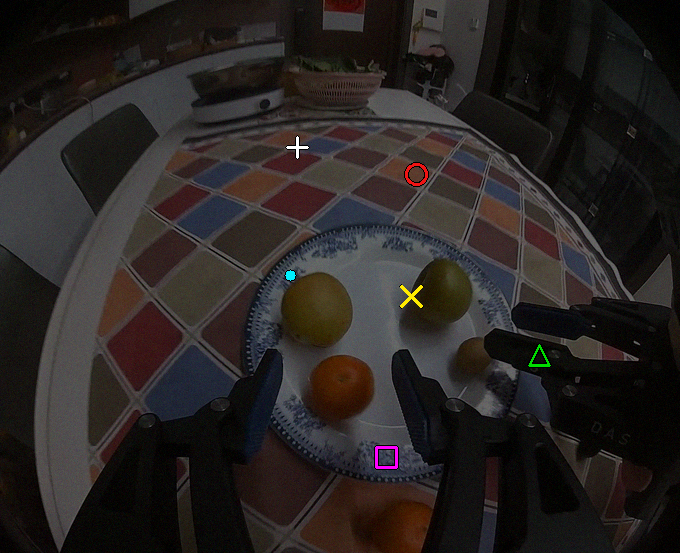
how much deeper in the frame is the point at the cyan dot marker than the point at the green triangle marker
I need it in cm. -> 11.5 cm
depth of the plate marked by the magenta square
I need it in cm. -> 13.3 cm
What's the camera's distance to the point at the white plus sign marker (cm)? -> 38.6 cm
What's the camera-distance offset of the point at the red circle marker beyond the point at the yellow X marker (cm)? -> 15.5 cm
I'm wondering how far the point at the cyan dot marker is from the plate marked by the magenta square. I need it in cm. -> 15.4 cm
